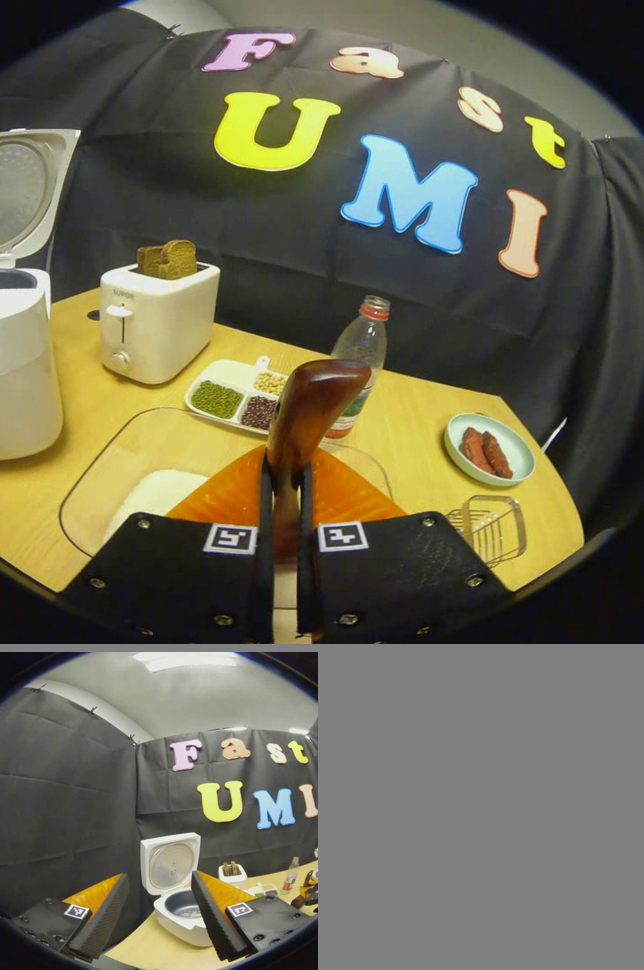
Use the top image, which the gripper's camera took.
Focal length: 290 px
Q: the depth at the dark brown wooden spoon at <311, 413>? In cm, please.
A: 9.2 centimetres.
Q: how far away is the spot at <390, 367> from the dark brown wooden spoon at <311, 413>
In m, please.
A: 0.747 metres.
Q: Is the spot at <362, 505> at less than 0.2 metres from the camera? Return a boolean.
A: True
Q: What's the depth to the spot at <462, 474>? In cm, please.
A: 34.8 centimetres.
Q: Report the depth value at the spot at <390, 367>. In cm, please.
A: 80.3 centimetres.
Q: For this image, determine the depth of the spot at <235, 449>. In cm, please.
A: 30.6 centimetres.
